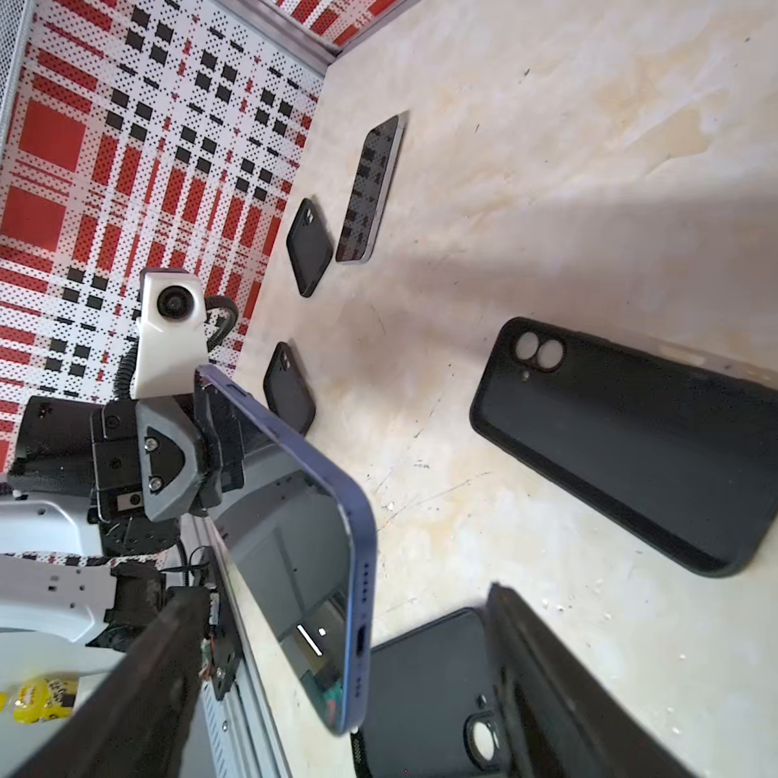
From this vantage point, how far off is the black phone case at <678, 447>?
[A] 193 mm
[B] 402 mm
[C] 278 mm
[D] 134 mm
A
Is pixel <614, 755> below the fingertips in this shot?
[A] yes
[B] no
A
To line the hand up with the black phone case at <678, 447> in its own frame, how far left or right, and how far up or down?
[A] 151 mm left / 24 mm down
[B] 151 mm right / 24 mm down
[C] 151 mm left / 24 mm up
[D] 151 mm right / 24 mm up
B
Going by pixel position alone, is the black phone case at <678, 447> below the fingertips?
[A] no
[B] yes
A
